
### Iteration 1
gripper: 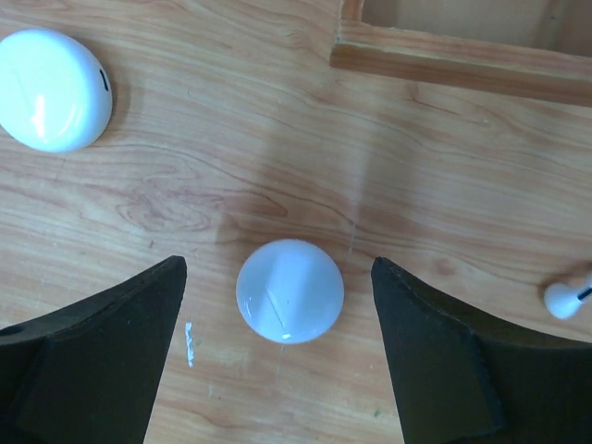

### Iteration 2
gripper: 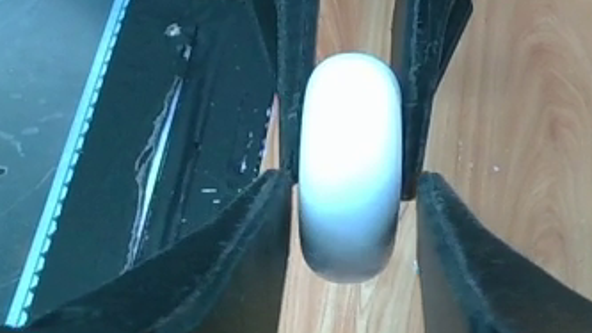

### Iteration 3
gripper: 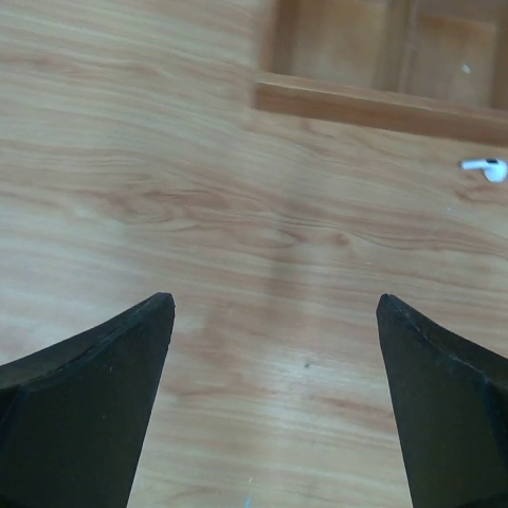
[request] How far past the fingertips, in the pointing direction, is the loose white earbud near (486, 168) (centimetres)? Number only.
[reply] 15.4
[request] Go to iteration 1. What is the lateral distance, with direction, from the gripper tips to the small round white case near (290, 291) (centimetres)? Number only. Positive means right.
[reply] +0.5
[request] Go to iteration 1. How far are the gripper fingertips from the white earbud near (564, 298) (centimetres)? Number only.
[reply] 13.3
